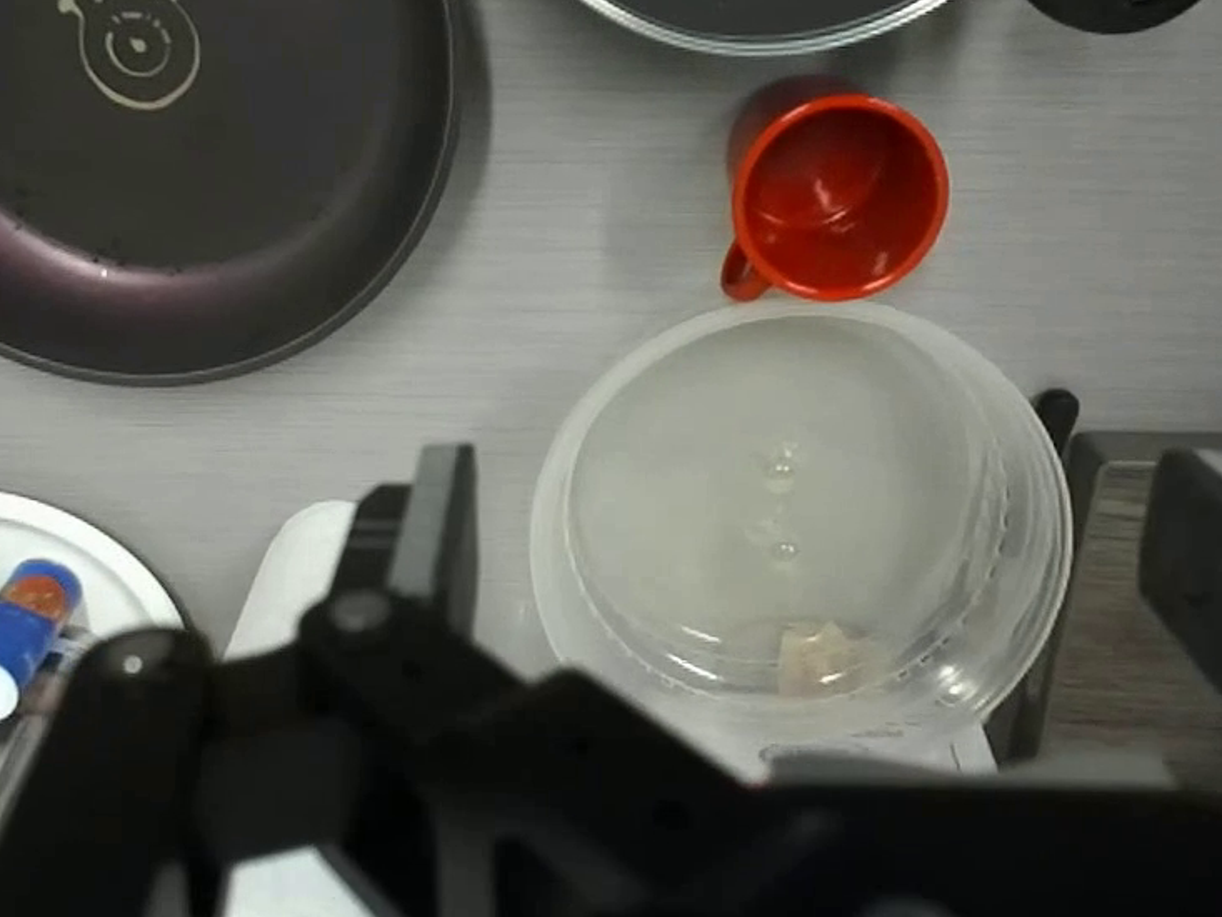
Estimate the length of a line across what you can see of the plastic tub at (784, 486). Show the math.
Real size ≈ 27.5 cm
Opposite edges: (529, 534), (1071, 538)
Size in the image = √((1071 − 529)² + (538 − 534)²) = 542 px
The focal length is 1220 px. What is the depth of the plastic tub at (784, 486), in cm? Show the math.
Depth = focal length × real size / size in the image = 1220 × 27.5 / 542 = 61.9 cm
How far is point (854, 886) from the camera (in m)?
0.07
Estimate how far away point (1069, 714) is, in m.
0.72
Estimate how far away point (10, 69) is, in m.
0.58
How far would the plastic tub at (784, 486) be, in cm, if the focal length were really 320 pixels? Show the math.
Depth = focal length × real size / size in the image = 320 × 27.5 / 542 = 16.2 cm
